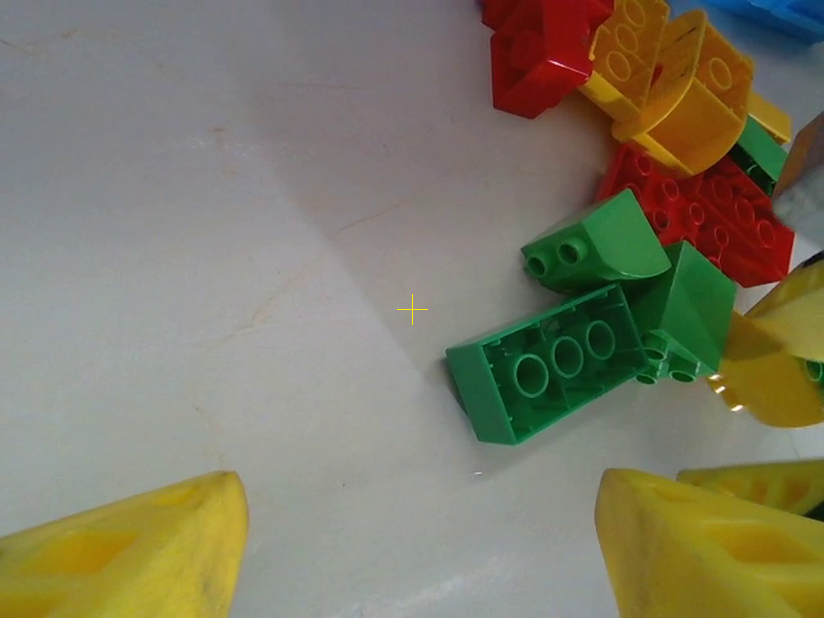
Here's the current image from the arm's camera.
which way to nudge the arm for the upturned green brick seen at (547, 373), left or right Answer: Right
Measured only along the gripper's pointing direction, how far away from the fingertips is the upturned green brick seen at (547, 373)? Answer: Approximately 6.1 centimetres
